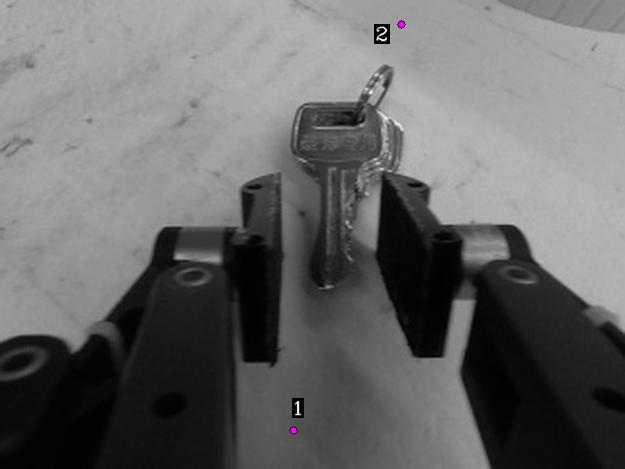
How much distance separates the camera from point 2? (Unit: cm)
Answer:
~14.5 centimeters
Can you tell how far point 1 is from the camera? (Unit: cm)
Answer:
~9.2 centimeters
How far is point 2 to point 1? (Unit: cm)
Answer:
~13.1 centimeters
